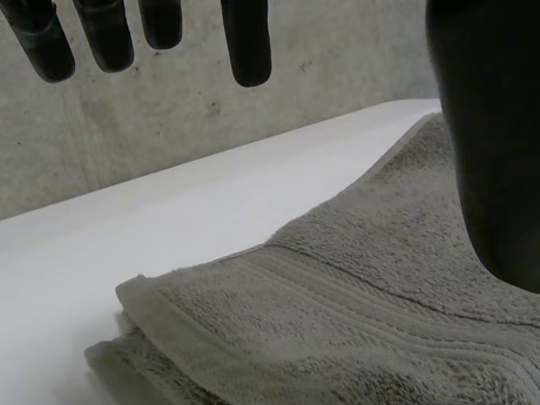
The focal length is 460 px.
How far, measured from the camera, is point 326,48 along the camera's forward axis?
33.73 inches

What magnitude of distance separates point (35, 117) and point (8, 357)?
0.35 meters

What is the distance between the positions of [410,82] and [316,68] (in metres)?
0.28

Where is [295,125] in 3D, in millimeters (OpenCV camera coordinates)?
(45, -141, 839)

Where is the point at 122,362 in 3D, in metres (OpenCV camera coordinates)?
(-0.096, 0.104, 0.297)

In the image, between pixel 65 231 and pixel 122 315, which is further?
pixel 65 231

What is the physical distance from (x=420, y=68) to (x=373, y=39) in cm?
16.8

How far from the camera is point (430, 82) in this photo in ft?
3.48

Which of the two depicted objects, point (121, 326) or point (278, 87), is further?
point (278, 87)

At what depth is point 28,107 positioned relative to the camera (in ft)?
1.85

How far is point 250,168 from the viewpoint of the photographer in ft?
2.17

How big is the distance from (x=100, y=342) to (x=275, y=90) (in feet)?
1.89

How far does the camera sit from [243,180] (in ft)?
2.06

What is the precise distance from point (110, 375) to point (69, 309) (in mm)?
103

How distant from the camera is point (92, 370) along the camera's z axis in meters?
0.31

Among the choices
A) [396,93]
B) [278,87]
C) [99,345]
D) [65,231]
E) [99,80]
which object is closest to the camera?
[99,345]

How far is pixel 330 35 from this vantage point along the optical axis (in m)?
0.86

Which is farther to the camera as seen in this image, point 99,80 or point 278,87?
point 278,87

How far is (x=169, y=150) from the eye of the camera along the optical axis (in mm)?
695

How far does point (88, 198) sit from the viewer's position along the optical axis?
1.963 feet

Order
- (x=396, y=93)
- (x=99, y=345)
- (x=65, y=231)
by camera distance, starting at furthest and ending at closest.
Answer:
(x=396, y=93) > (x=65, y=231) > (x=99, y=345)

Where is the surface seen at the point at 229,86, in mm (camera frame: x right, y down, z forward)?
(-66, -189, 742)

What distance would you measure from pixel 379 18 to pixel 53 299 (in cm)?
81.8
